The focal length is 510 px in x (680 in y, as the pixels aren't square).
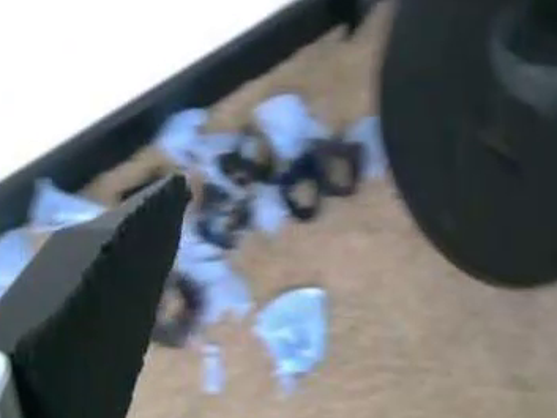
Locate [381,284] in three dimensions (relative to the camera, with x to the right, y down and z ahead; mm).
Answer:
(95, 52, 462)

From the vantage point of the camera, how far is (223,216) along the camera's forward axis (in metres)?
0.487

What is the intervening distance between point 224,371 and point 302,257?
0.330 feet

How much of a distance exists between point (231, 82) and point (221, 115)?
2.7 cm

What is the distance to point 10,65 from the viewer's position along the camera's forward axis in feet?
1.378

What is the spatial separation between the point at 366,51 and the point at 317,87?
0.064 m

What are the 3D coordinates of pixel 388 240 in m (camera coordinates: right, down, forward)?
(0.105, 0.022, 0.473)

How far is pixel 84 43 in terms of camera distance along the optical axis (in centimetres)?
43.7

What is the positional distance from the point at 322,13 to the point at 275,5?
56mm

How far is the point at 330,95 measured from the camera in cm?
52.4

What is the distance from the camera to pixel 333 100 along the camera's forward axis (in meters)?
0.523

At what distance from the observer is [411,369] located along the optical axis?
1.446 ft

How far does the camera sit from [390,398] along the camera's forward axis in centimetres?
43.6

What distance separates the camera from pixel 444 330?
44.8 centimetres

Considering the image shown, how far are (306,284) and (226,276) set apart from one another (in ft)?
0.239

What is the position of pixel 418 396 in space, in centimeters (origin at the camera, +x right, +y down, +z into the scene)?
(12.3, 12.2, 43.5)

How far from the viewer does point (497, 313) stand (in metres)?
0.450

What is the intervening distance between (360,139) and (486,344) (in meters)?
0.188
